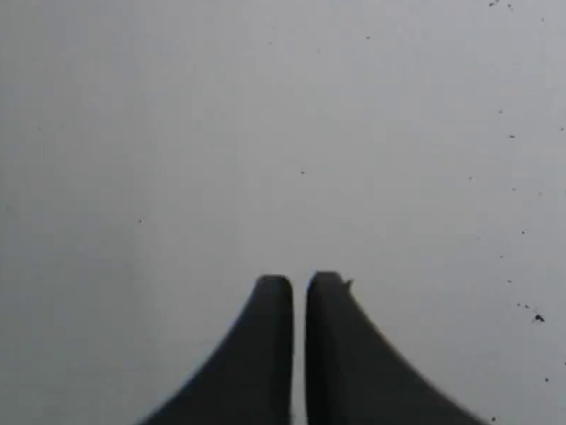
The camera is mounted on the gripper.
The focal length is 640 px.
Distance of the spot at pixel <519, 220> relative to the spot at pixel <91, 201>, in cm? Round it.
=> 17 centimeters
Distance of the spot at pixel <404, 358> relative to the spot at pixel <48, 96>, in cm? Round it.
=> 17 centimeters
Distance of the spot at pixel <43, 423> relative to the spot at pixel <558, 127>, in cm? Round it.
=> 24 centimeters
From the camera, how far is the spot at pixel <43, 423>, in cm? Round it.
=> 27 centimeters
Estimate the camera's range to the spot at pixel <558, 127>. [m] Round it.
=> 0.24 meters
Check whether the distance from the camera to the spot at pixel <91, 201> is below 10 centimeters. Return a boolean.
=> False
